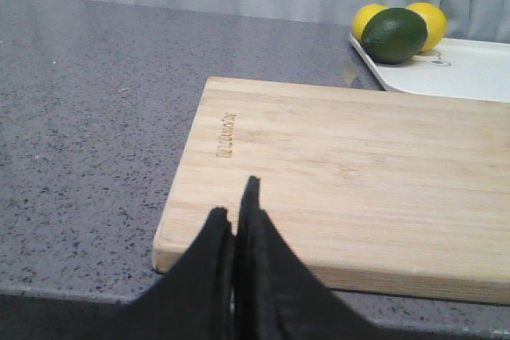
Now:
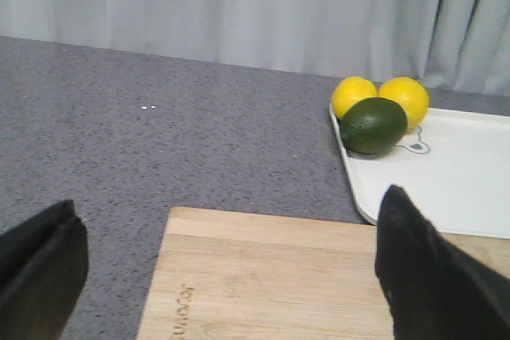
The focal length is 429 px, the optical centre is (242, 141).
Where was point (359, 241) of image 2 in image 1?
[391, 99]
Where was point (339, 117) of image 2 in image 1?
[360, 35]
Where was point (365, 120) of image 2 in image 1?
[387, 24]
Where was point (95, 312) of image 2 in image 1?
[144, 134]
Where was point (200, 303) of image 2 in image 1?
[243, 122]
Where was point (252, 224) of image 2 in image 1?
[286, 87]
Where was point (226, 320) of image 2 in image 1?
[270, 131]
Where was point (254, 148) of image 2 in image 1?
[280, 59]
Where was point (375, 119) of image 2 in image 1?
[397, 23]
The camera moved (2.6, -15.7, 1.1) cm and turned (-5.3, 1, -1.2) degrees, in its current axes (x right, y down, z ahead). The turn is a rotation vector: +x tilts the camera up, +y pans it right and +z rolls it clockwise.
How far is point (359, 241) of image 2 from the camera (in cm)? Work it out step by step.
Same point in image 1: (391, 99)
Lens distortion: small
Without the rotation = (391, 99) rotated by (5.3, -1, 1.2) degrees = (386, 62)
Disparity in y = 62 - 241 = -179 px
Pixels from centre = 62 - 141 = -79 px
Depth = (focal length * move down - pixels from centre * move ahead) / disparity = (429 * (-15.7) - (-79) * 1.1) / (-179) = (-6735.3 - (-86.9)) / (-179) = -6648.4 / (-179) = 37.1 cm
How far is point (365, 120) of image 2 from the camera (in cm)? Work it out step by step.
Same point in image 1: (387, 24)
Lens distortion: small
Without the rotation = (387, 24) rotated by (5.3, -1, 1.2) degrees = (386, -16)
Disparity in y = -16 - 120 = -136 px
Pixels from centre = -16 - 141 = -157 px
Depth = (focal length * move down - pixels from centre * move ahead) / disparity = (429 * (-15.7) - (-157) * 1.1) / (-136) = (-6735.3 - (-172.7)) / (-136) = -6562.6 / (-136) = 48.3 cm
